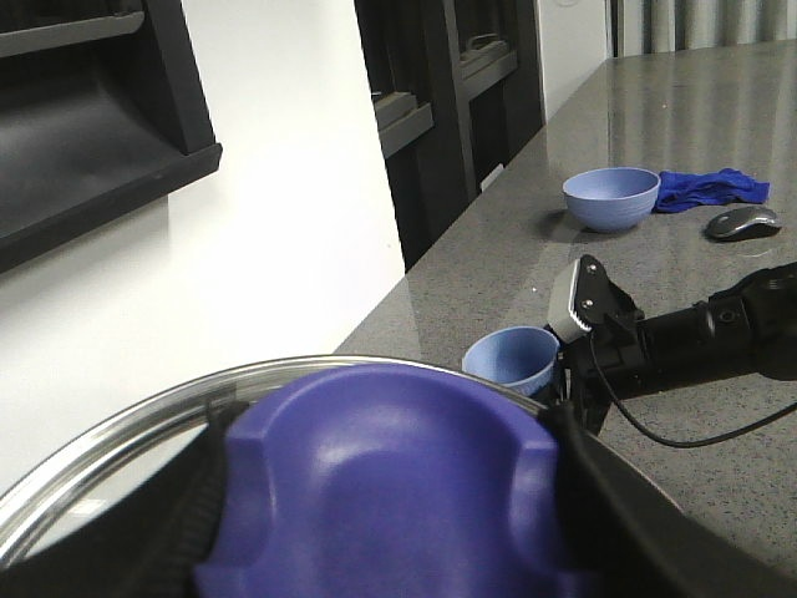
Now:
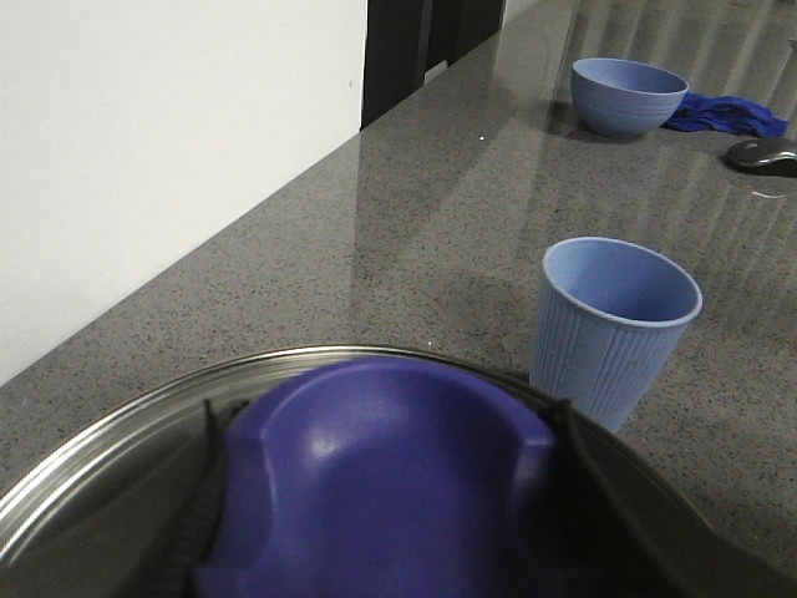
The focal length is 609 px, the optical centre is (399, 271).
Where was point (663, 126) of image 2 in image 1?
[653, 213]
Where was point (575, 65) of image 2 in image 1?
[565, 185]
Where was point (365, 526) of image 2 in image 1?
moved
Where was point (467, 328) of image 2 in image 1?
hidden
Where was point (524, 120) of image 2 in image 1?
[536, 234]
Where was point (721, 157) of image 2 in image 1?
[704, 232]
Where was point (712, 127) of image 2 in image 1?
[701, 203]
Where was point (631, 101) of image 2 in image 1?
[611, 206]
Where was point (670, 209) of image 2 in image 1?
[650, 291]
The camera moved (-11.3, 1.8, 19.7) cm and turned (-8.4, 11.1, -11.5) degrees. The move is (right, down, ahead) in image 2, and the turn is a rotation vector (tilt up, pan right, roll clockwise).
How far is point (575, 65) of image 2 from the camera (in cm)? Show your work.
Same point in image 1: (565, 185)
Lens distortion: small
With the camera's turn undone = (565, 185) rotated by (8.4, -11.1, 11.5) degrees = (469, 120)
Parallax in x = 469 - 575 = -106 px
Pixels from centre = 469 - 399 = 70 px
Depth = (focal length · move right - pixels from centre · move ahead) / parallax = (609 · (-11.3) - 70 · 19.7) / (-106) = (-6881.7 - 1379) / (-106) = -8260.7 / (-106) = 77.9 cm
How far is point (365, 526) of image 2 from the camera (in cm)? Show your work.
Same point in image 1: it moved, so can't triangulate
Estimated depth ≈ 9.1 cm
